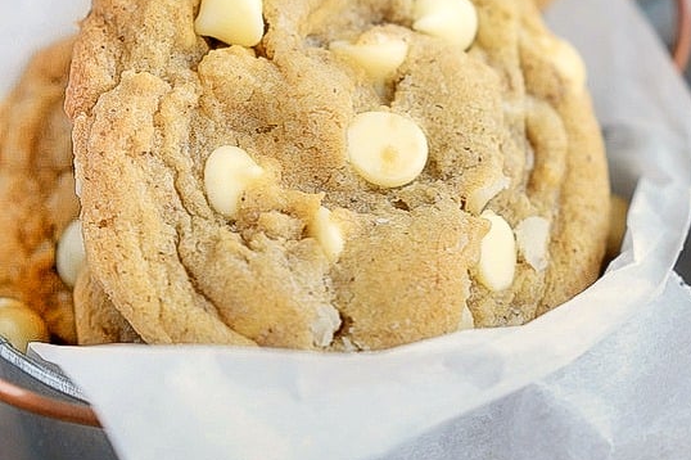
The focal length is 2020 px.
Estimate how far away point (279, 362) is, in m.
0.237
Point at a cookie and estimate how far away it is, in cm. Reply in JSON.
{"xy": [328, 125], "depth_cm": 25.6}
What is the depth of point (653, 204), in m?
0.273
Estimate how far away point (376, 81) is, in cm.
26.5
